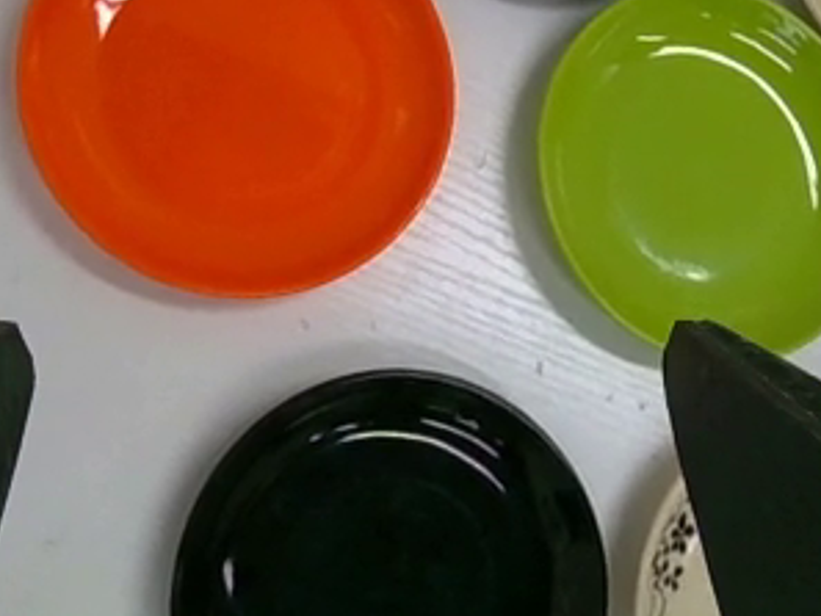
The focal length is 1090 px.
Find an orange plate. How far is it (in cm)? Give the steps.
Pixel: (239, 84)
Edges: (17, 87), (451, 87)
Apparent size = 451 - 17 = 434 px
Actual size ~ 15.0 cm
Distance = focal length * actual size / apparent size = 1090 * 15.0 / 434 = 37.7 cm
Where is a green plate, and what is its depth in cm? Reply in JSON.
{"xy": [711, 153], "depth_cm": 43.0}
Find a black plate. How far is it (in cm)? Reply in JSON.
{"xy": [391, 595], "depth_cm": 36.3}
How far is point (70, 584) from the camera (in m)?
0.346
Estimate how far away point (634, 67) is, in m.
0.426
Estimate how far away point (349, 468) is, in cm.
36.4
